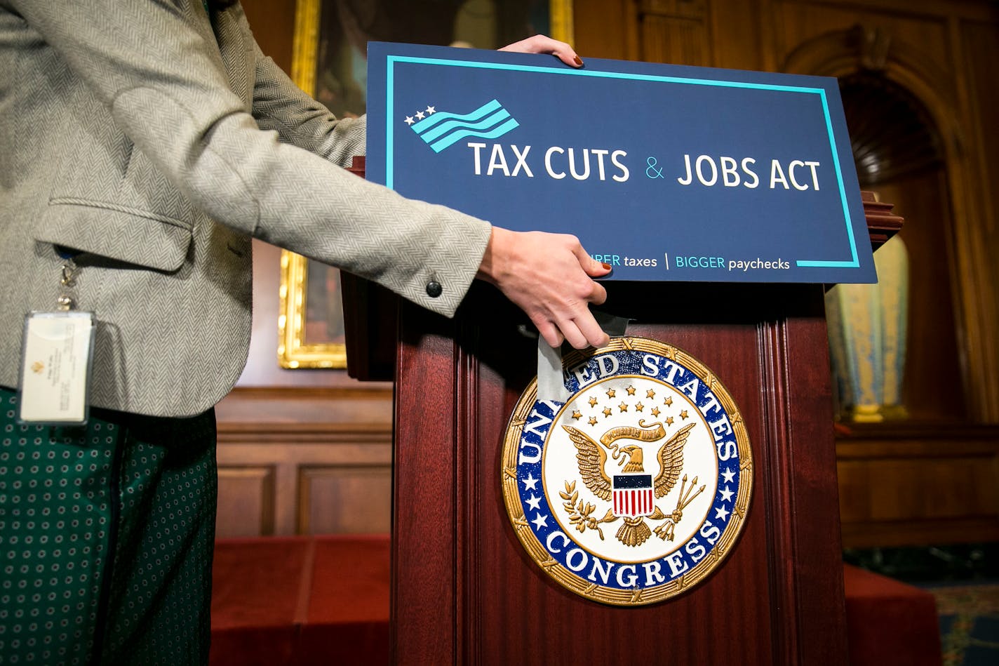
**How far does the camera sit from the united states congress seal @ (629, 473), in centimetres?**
97.4 centimetres.

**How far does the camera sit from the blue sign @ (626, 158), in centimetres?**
97.7 centimetres.

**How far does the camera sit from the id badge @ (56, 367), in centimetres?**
88.7 centimetres.

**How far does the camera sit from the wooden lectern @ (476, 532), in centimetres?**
94.5 centimetres.

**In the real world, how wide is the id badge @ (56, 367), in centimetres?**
6.9 centimetres.

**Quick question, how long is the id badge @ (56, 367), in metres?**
0.113 metres.

